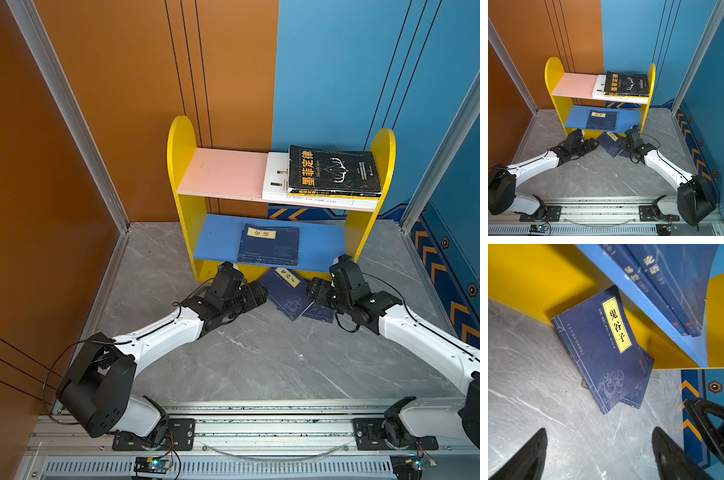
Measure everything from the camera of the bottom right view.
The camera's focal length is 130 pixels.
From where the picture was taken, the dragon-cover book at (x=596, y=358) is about 23 cm away.
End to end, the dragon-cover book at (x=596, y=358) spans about 18 cm.
